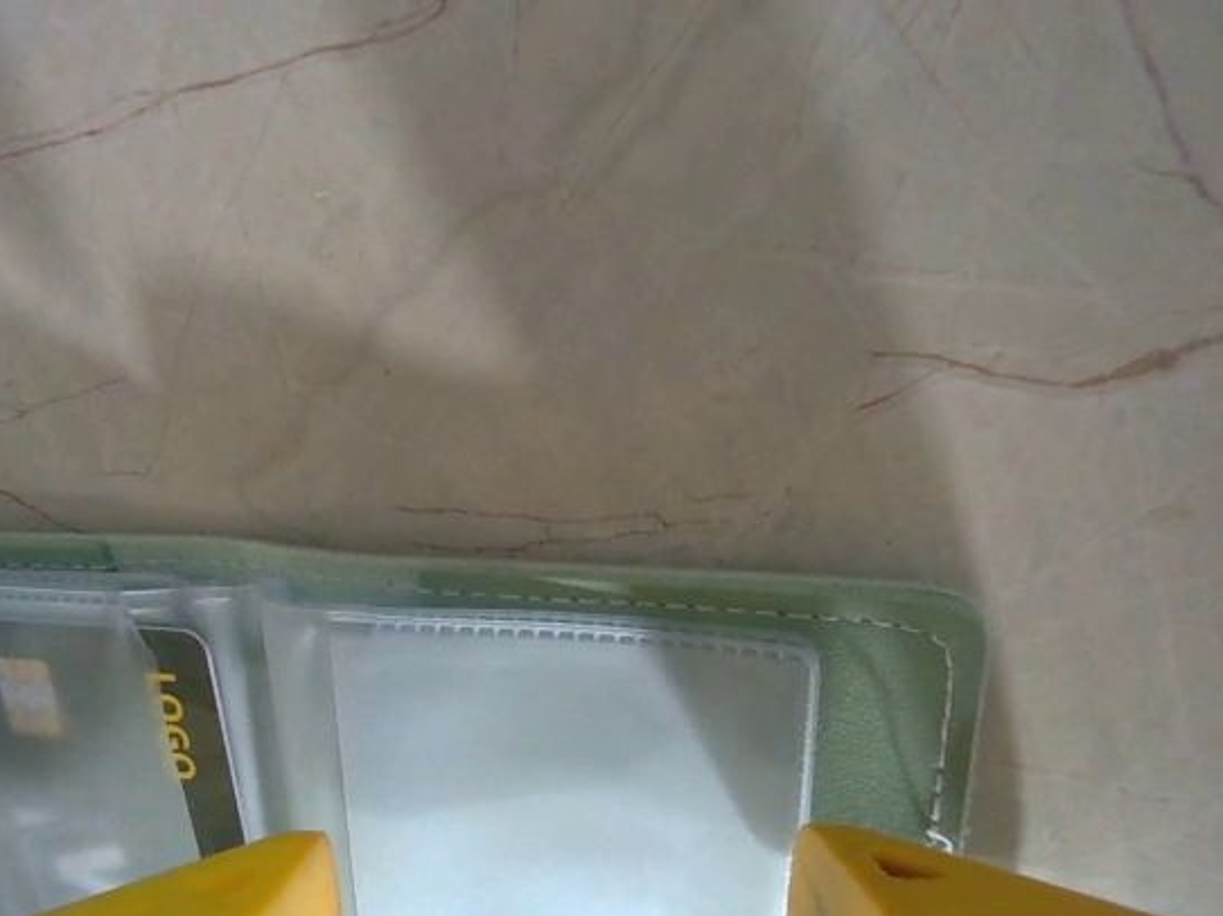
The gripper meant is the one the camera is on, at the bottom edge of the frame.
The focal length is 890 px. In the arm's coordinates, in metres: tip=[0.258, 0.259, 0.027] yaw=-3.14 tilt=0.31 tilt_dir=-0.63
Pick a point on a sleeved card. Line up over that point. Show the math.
Sleeved card: pixel (28, 756)
Going straight down, the gripper lands at: (585, 818)
Offset right in the picture: about -0.075 m
Offset up in the picture: about 0.000 m
Picture right, in the arm's axes = (cos(yaw), sin(yaw)) = (cos(-3.14), sin(-3.14)) = (-1.000, -0.002)
Picture up, in the arm's axes = (-sin(yaw), cos(yaw)) = (0.002, -1.000)
Move = offset right * picture right + offset up * picture up = -0.075 * (-1.000, -0.002) + 0.000 * (0.002, -1.000) = (0.075, 0.000) m
Goal = tip + move = (0.258, 0.259) + (0.075, 0.000) = (0.333, 0.259) m
Length of the move = sqrt(0.075^2 + 0.000^2) = 0.075 m
Lined up before the move (within 0.02 m)? 0.075 >= 0.02, so no
